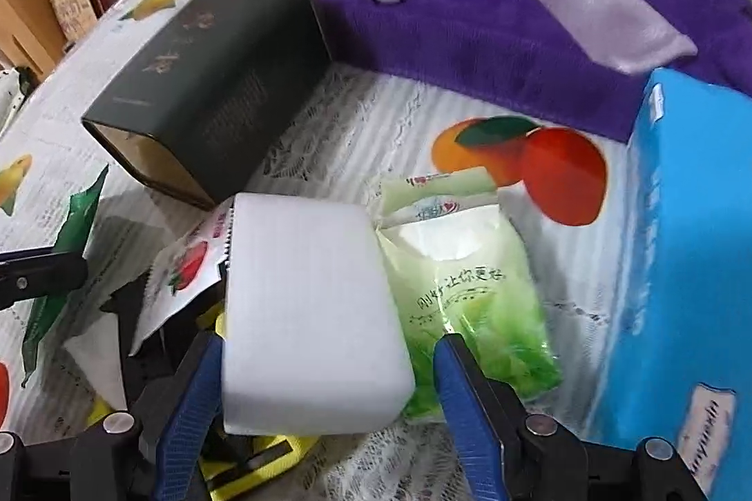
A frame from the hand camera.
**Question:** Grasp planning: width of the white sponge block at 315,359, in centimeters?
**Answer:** 5.1 cm.

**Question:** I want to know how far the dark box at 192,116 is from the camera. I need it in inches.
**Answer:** 6.5 in.

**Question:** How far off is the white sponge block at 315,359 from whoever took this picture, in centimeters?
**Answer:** 11.3 cm.

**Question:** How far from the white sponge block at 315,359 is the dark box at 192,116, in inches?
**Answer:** 4.4 in.

